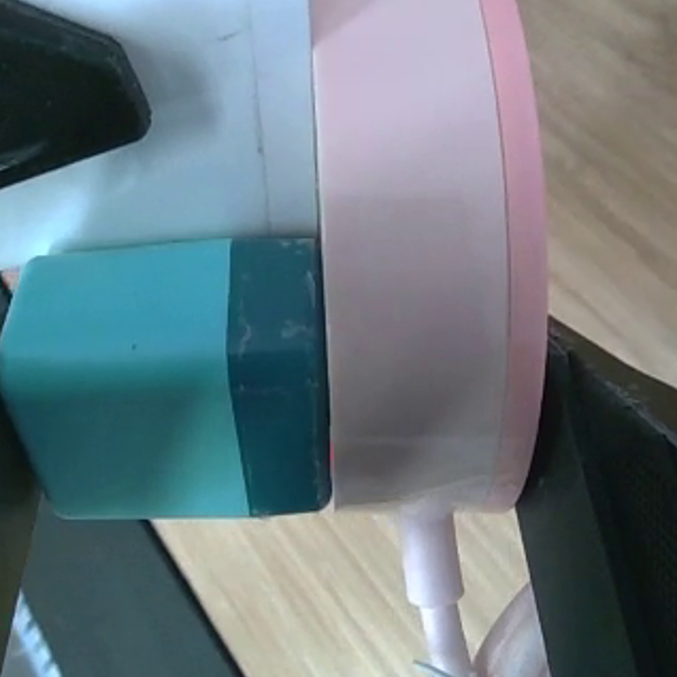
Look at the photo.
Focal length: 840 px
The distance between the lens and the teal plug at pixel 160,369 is 11 centimeters.
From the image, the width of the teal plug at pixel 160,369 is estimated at 4 centimeters.
